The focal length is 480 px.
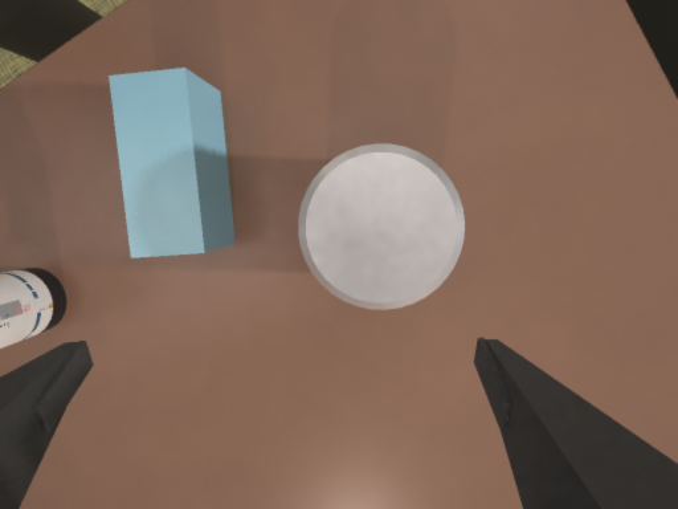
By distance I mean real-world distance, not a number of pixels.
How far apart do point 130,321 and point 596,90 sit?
1.133 feet

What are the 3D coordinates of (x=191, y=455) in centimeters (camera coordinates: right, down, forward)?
(-10.7, 14.6, 35.0)

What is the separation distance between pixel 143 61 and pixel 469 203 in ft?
0.773

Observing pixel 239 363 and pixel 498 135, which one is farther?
pixel 239 363

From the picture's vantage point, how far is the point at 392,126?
31.2 centimetres

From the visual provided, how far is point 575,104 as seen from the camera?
301mm

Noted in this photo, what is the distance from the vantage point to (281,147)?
12.60 inches

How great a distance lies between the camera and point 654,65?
0.295 metres

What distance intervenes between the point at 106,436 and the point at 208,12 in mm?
307

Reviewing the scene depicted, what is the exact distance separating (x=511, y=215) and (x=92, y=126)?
0.945 ft

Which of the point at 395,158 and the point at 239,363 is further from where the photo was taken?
the point at 239,363

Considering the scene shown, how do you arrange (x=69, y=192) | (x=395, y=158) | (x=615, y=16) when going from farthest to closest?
(x=69, y=192), (x=615, y=16), (x=395, y=158)

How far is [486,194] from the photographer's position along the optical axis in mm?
312

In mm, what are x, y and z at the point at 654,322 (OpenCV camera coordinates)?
(204, 44, 312)

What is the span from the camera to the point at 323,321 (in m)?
0.331

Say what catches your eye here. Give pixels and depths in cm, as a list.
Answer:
- can (382, 227): 21.0 cm
- block (172, 163): 26.8 cm

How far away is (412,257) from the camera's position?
211 mm

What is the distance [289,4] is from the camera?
0.309m
